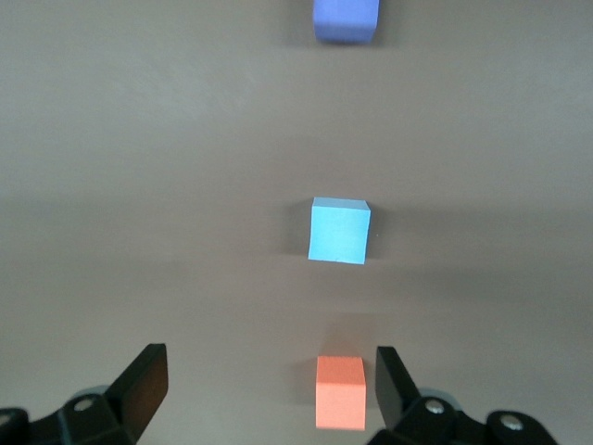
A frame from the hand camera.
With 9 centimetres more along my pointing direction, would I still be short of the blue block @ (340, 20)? Yep
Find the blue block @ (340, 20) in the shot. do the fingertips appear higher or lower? Lower
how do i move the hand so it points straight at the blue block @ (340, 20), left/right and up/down Right by 5 centimetres and up by 23 centimetres
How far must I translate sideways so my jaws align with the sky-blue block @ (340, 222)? Right by 6 centimetres
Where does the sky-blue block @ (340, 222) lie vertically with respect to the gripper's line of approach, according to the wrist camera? Up by 4 centimetres
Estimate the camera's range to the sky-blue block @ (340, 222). ~38 centimetres
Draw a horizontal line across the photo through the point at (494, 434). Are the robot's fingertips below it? Nope
